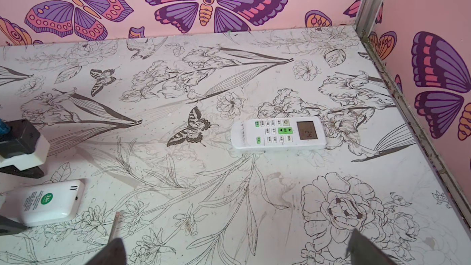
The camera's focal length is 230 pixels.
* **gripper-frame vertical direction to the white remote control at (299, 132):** down
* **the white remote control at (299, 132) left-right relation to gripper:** right
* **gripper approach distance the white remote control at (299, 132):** 10 inches
